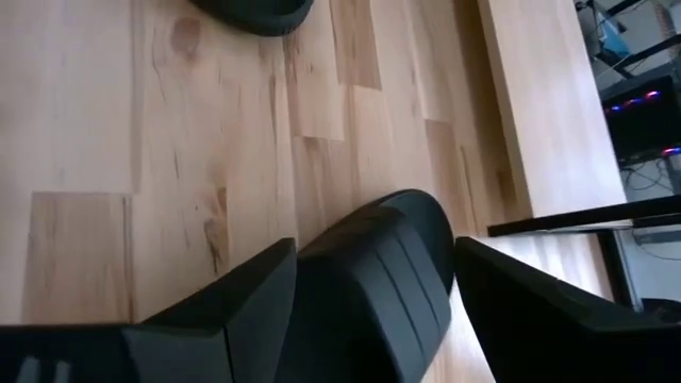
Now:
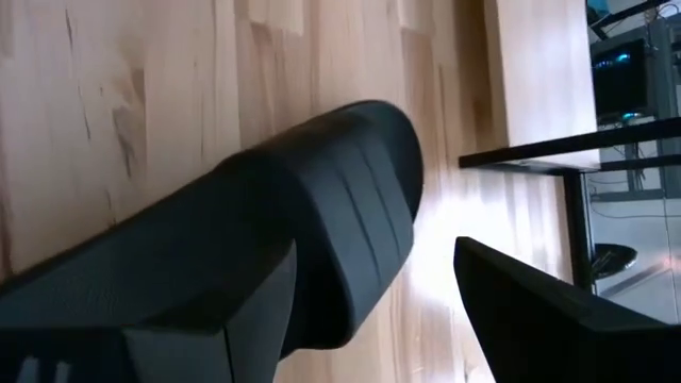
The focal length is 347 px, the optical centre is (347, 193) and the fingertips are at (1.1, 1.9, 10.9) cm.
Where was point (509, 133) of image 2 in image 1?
[531, 202]
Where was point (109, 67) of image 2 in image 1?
[201, 189]
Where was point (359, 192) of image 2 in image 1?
[400, 280]
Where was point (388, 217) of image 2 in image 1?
[426, 297]
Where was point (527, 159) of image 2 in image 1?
[554, 228]
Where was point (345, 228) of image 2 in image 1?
[391, 312]
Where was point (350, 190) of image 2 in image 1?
[393, 280]
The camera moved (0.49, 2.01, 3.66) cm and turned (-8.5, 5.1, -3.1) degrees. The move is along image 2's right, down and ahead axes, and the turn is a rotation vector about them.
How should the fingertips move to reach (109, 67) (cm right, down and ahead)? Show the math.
Match in image 1: (201, 189)
Lens distortion: small
With the camera's turn undone = (201, 189) rotated by (8.5, -5.1, 3.1) degrees = (162, 126)
Parallax in y = 126 - 67 = 59 px
Pixels from centre = 126 - 193 = -67 px
Depth = (focal length * move down - pixels from centre * move ahead) / parallax = (347 * 2.01 - (-67) * 3.66) / 59 = (697.47 - (-245.22)) / 59 = 942.69 / 59 = 16.0 cm
Right of the camera ≈ -11.2 cm
Down from the camera ≈ -5.9 cm
Offset = (right, down, depth) - fingertips = (-11.2, -5.9, 16.0) - (1.1, 1.9, 10.9) = (-12.3, -7.8, 5.1) cm
Between the fingers? no
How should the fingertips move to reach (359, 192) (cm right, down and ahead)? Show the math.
Match in image 1: (400, 280)
Lens distortion: small
With the camera's turn undone = (400, 280) rotated by (8.5, -5.1, 3.1) degrees = (365, 228)
Parallax in y = 228 - 192 = 36 px
Pixels from centre = 228 - 193 = 35 px
Depth = (focal length * move down - pixels from centre * move ahead) / parallax = (347 * 2.01 - 35 * 3.66) / 36 = (697.47 - 128.1) / 36 = 569.37 / 36 = 15.8 cm
Right of the camera = (x - centre x) * depth / focal length = (359 - 347) * 15.8 / 347 = 0.5 cm
Down from the camera = (y - centre y) * depth / focal length = (192 - 193) * 15.8 / 347 = 0.0 cm
Offset = (right, down, depth) - fingertips = (0.5, 0.0, 15.8) - (1.1, 1.9, 10.9) = (-0.6, -1.9, 4.9) cm
Between the fingers? no
